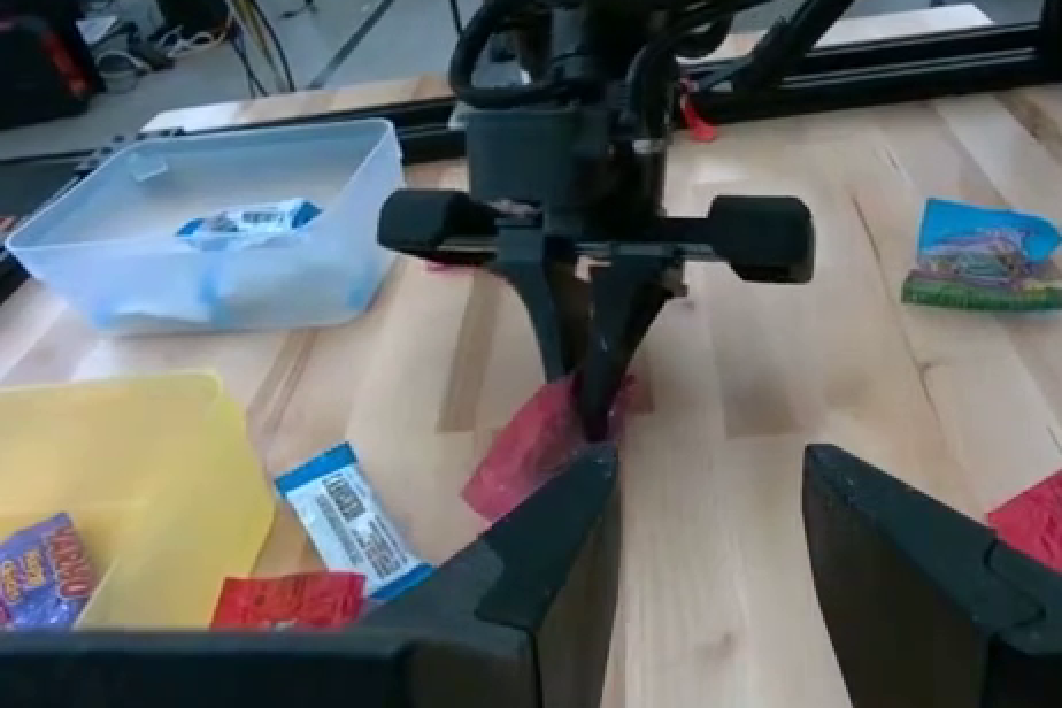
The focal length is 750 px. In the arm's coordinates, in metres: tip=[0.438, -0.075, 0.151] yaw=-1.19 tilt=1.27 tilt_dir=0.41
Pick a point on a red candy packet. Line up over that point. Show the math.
Red candy packet: at (539, 440)
Going straight down, the gripper lands: below the picture
Error right in the picture: about -0.065 m
Error up in the picture: about 0.131 m
Picture right, in the arm's axes = (cos(yaw), sin(yaw)) = (cos(-1.19), sin(-1.19)) = (0.372, -0.928)
Picture up, in the arm's axes = (-sin(yaw), cos(yaw)) = (0.928, 0.372)
Move = error right * picture right + error up * picture up = -0.065 * (0.372, -0.928) + 0.131 * (0.928, 0.372) = (0.097, 0.109) m
Target = tip + move = (0.438, -0.075) + (0.097, 0.109) = (0.535, 0.034) m
Length of the move = sqrt(0.097^2 + 0.109^2) = 0.146 m
Already lined up (within 0.02 m)? 0.146 >= 0.02, so no
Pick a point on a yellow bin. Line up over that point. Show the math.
Yellow bin: at (120, 451)
Going straight down, the gripper lands: below the picture
Error right in the picture: about -0.244 m
Error up in the picture: about 0.142 m
Picture right, in the arm's axes = (cos(yaw), sin(yaw)) = (cos(-1.19), sin(-1.19)) = (0.372, -0.928)
Picture up, in the arm's axes = (-sin(yaw), cos(yaw)) = (0.928, 0.372)
Move = error right * picture right + error up * picture up = -0.244 * (0.372, -0.928) + 0.142 * (0.928, 0.372) = (0.041, 0.279) m
Target = tip + move = (0.438, -0.075) + (0.041, 0.279) = (0.479, 0.204) m
Length of the move = sqrt(0.041^2 + 0.279^2) = 0.282 m
Already lined up (within 0.02 m)? 0.282 >= 0.02, so no
